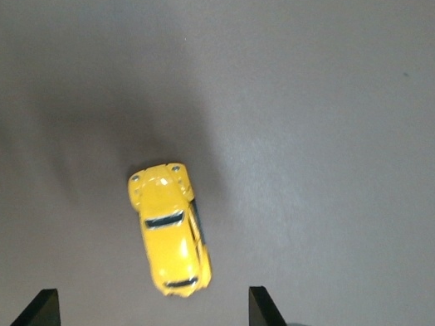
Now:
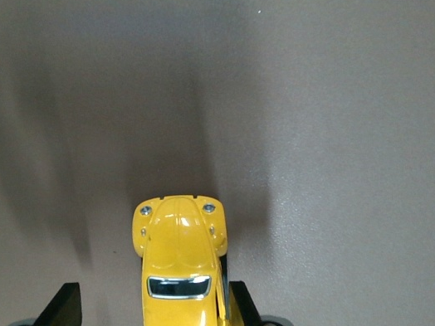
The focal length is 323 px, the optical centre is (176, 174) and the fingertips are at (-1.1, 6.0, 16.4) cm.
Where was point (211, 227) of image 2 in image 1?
[179, 180]
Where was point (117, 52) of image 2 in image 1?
[99, 79]
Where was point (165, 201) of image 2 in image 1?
[147, 170]
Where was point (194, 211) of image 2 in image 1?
[167, 172]
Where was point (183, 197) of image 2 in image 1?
[159, 166]
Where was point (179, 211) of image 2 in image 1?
[157, 174]
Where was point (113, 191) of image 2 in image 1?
[111, 172]
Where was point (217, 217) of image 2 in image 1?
[182, 173]
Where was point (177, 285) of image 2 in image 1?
[163, 220]
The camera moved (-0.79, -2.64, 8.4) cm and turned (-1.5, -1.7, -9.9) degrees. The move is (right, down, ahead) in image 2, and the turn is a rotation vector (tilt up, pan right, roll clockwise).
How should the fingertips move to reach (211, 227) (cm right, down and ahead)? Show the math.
In image 1: (179, 180)
Lens distortion: small
Corrected for the turn = (179, 180) rotated by (1.5, 1.7, 9.9) degrees = (188, 173)
Parallax in y = 173 - 227 = -54 px
Pixels from centre = 173 - 174 = -1 px
Depth = (focal length · move down - pixels from centre · move ahead) / parallax = (323 · (-2.64) - (-1) · 8.4) / (-54) = (-852.72 - (-8.4)) / (-54) = -844.32 / (-54) = 15.6 cm
Right of the camera = (x - centre x) · depth / focal length = (211 - 176) · 15.6 / 323 = 1.7 cm
Down from the camera = (y - centre y) · depth / focal length = (227 - 174) · 15.6 / 323 = 2.6 cm
From the fingertips = (right, down, depth) - fingertips = (1.7, 2.6, 15.6) - (-1.1, 6.0, 16.4) = (2.8, -3.4, -0.8) cm
Between the fingers? no
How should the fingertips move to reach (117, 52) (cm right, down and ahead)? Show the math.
In image 1: (99, 79)
Lens distortion: small
Corrected for the turn = (99, 79) rotated by (1.5, 1.7, 9.9) degrees = (127, 59)
Parallax in x = 127 - 117 = 10 px
Pixels from centre = 127 - 176 = -49 px
Depth = (focal length · move right - pixels from centre · move ahead) / parallax = (323 · (-0.79) - (-49) · 8.4) / 10 = (-255.17 - (-411.6)) / 10 = 156.43 / 10 = 15.6 cm
Right of the camera = (x - centre x) · depth / focal length = (117 - 176) · 15.6 / 323 = -2.8 cm
Down from the camera = (y - centre y) · depth / focal length = (52 - 174) · 15.6 / 323 = -5.9 cm
From the fingertips = (right, down, depth) - fingertips = (-2.8, -5.9, 15.6) - (-1.1, 6.0, 16.4) = (-1.7, -11.9, -0.8) cm
Between the fingers? no
